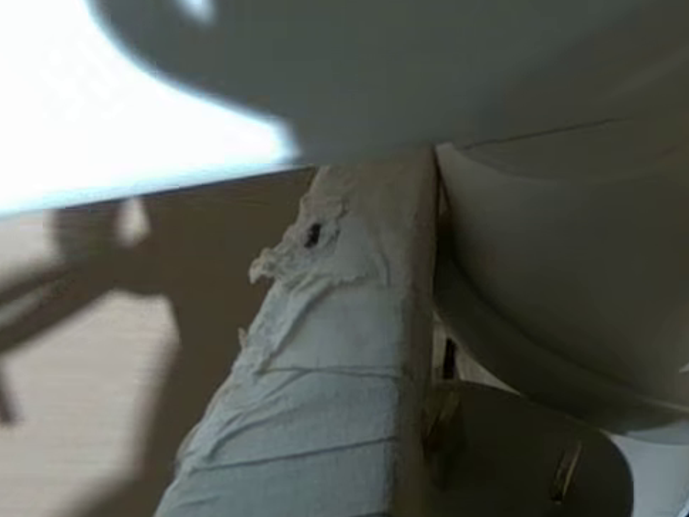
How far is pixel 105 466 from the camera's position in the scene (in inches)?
19.87

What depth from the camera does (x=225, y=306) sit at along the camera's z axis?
0.443 m

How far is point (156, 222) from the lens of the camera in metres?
0.414

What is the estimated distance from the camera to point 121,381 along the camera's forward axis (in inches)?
18.57

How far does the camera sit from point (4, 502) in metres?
0.515

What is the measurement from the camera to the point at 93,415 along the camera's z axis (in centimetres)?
48.4

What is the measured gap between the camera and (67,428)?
48.8 centimetres

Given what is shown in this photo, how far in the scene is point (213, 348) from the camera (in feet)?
1.500
